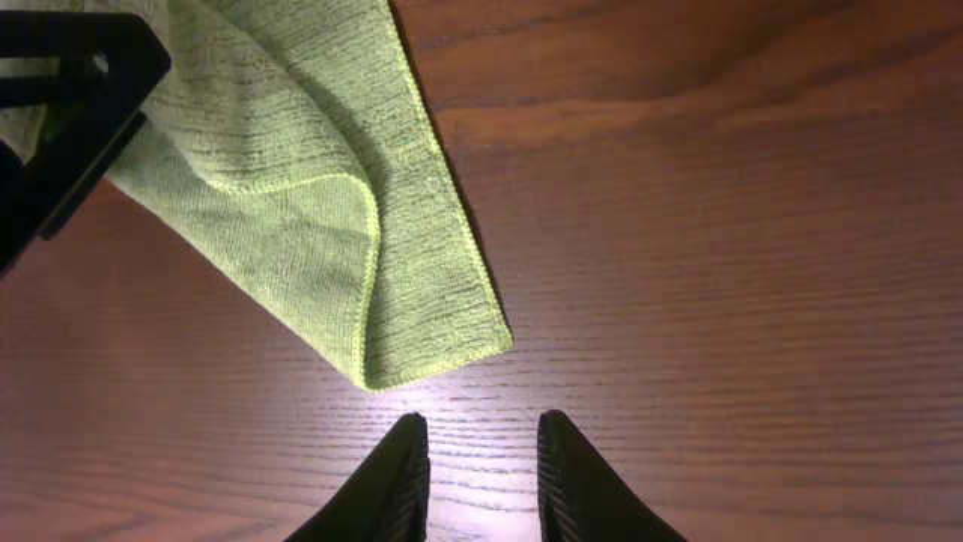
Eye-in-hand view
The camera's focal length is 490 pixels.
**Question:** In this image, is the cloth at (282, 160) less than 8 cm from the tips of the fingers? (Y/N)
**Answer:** N

